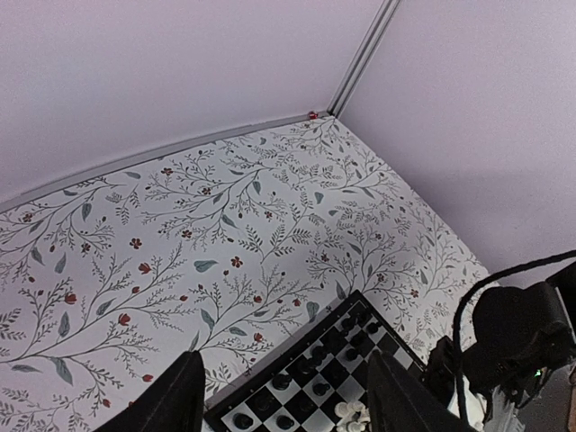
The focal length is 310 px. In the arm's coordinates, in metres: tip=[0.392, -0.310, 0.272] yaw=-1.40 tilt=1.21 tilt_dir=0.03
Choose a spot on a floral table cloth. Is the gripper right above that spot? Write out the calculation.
Floral table cloth: at (211, 247)
Going straight down, the gripper lands at: (201, 412)
Error right in the image ≈ -0.015 m, after correcting for the viewing angle (in raw pixels, the point is right of the landing spot)
Error up in the image ≈ 0.219 m
Image right, in the arm's axes = (cos(yaw), sin(yaw)) = (cos(-1.40), sin(-1.40)) = (0.170, -0.985)
Image up, in the arm's axes = (-sin(yaw), cos(yaw)) = (0.985, 0.170)
Move = error right × image right + error up × image up = -0.015 × (0.170, -0.985) + 0.219 × (0.985, 0.170) = (0.213, 0.052) m
New position = tip + move = (0.392, -0.310) + (0.213, 0.052) = (0.605, -0.258) m
Length of the move = √(0.213² + 0.052²) = 0.219 m
Lined up (within 0.02 m)? 0.219 ≥ 0.02, so no
